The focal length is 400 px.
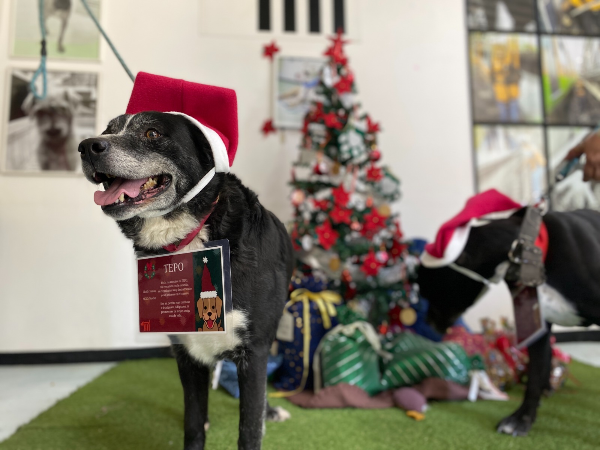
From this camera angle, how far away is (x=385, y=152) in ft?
9.60

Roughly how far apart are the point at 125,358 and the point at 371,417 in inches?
69.6

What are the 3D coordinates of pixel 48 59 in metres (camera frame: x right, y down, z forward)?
(-1.68, -1.11, 2.66)

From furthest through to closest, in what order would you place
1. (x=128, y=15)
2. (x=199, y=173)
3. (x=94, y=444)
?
1. (x=128, y=15)
2. (x=94, y=444)
3. (x=199, y=173)

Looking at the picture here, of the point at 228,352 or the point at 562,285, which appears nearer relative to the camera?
the point at 228,352

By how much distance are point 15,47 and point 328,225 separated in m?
2.43

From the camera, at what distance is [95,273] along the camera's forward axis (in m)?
2.60

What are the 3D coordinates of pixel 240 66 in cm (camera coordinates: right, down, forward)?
(-42, -113, 284)

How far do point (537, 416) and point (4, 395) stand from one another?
2.24 meters

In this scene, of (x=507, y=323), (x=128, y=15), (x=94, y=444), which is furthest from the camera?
(x=128, y=15)

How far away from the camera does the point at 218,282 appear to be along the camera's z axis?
0.77m

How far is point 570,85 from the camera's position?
10.2 ft

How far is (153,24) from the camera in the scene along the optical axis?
278 cm

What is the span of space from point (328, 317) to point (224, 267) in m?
1.14

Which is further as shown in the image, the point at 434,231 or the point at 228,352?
the point at 434,231

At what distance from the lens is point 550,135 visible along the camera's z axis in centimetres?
305

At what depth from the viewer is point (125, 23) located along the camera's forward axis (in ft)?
9.06

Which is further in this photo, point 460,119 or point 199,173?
point 460,119

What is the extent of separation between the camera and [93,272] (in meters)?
2.60

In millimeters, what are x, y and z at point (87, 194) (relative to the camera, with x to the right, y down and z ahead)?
(-1407, -204, 2631)

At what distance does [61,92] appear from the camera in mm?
2676

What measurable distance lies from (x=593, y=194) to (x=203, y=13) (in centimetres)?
315

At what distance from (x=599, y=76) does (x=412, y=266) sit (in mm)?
2360
